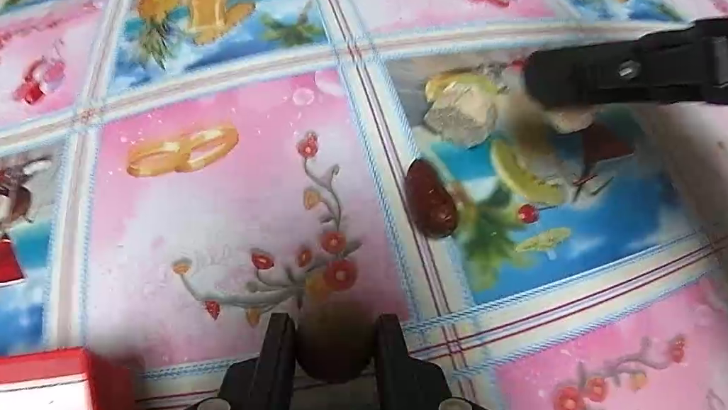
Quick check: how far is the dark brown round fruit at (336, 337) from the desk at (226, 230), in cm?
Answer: The distance is about 6.9 cm.
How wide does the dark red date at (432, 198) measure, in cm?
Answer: Somewhere near 1.8 cm.
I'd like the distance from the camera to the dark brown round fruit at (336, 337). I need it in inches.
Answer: Around 4.8 in.
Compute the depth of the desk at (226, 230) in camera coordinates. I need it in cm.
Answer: Roughly 16.8 cm from the viewpoint.
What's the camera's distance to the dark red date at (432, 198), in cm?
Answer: Around 16.0 cm.
